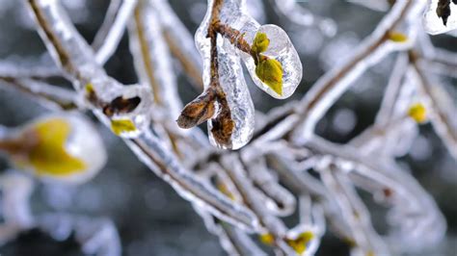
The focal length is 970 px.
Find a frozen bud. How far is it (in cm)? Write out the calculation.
Pixel: (277, 64)
Endpoints: (263, 25), (285, 97)
Span in pixels = √((285 - 263)² + (97 - 25)²) = 75 px
Real span ≈ 1.5 cm
Distance = focal length × real span / span in pixels = 970 × 1.5 / 75 = 19.4 cm
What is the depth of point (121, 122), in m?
0.257
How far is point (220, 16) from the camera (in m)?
0.205
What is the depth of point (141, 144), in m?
0.277
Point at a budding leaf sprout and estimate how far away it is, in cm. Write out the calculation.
Pixel: (266, 64)
Endpoints: (255, 35), (279, 94)
Span in pixels = √((279 - 255)² + (94 - 35)²) = 64 px
Real span ≈ 1.2 cm
Distance = focal length × real span / span in pixels = 970 × 1.2 / 64 = 18.2 cm
